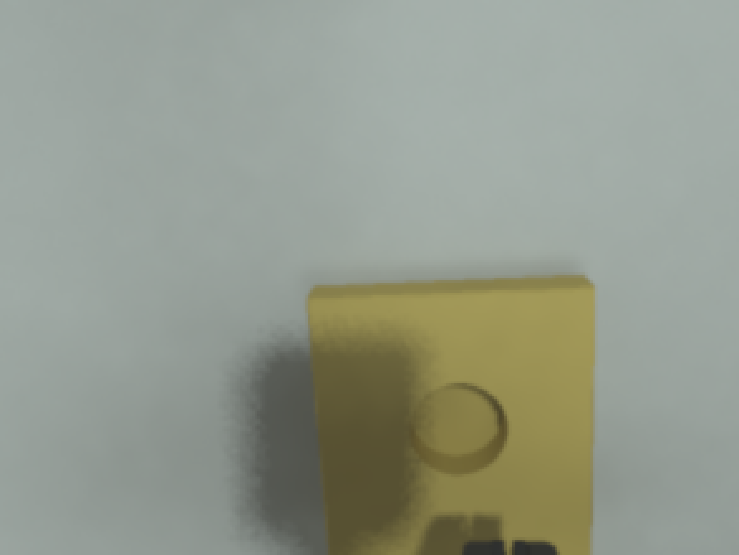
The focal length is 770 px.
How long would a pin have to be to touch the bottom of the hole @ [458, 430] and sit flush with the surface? roughly 0.008 m
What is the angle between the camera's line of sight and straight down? roughly 13 degrees
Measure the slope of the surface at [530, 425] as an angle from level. roughly 0 degrees
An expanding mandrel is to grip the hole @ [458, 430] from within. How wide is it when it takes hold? roughly 0.018 m
